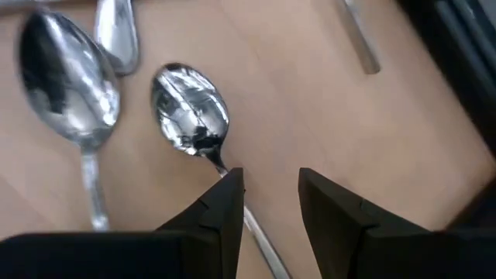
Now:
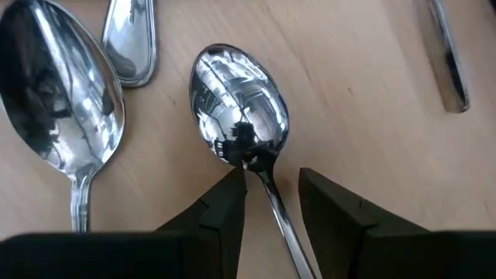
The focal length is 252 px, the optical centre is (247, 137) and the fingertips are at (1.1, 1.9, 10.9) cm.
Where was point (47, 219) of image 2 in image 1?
[65, 188]
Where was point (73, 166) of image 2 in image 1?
[82, 139]
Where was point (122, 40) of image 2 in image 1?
[111, 39]
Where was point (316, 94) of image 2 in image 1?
[265, 74]
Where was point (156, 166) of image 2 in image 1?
[145, 138]
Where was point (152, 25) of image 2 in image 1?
[132, 27]
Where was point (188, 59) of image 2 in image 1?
[163, 52]
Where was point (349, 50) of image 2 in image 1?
[288, 38]
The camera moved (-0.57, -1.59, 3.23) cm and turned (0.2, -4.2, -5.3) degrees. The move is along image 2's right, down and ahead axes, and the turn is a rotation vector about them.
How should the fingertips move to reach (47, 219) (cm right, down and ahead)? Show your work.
Same point in image 1: (65, 188)
Lens distortion: small
Without the rotation = (65, 188) rotated by (-0.2, 4.2, 5.3) degrees = (88, 171)
Shift in y = 171 - 219 = -48 px
Pixels from centre = 171 - 137 = 34 px
Depth = (focal length · move down - pixels from centre · move ahead) / shift = (252 · (-1.59) - 34 · 3.23) / (-48) = (-400.68 - 109.82) / (-48) = -510.5 / (-48) = 10.6 cm
Right of the camera = (x - centre x) · depth / focal length = (47 - 247) · 10.6 / 252 = -8.4 cm
Down from the camera = (y - centre y) · depth / focal length = (219 - 137) · 10.6 / 252 = 3.4 cm
From the fingertips = (right, down, depth) - fingertips = (-8.4, 3.4, 10.6) - (1.1, 1.9, 10.9) = (-9.5, 1.5, -0.3) cm
Between the fingers? no
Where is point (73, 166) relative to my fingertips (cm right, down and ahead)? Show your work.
Same point in image 1: (82, 139)
Lens distortion: small
Without the rotation = (82, 139) rotated by (-0.2, 4.2, 5.3) degrees = (108, 126)
Shift in y = 126 - 166 = -40 px
Pixels from centre = 126 - 137 = -11 px
Depth = (focal length · move down - pixels from centre · move ahead) / shift = (252 · (-1.59) - (-11) · 3.23) / (-40) = (-400.68 - (-35.53)) / (-40) = -365.15 / (-40) = 9.1 cm
Right of the camera = (x - centre x) · depth / focal length = (73 - 247) · 9.1 / 252 = -6.3 cm
Down from the camera = (y - centre y) · depth / focal length = (166 - 137) · 9.1 / 252 = 1.0 cm
From the fingertips = (right, down, depth) - fingertips = (-6.3, 1.0, 9.1) - (1.1, 1.9, 10.9) = (-7.4, -0.9, -1.8) cm
Between the fingers? no
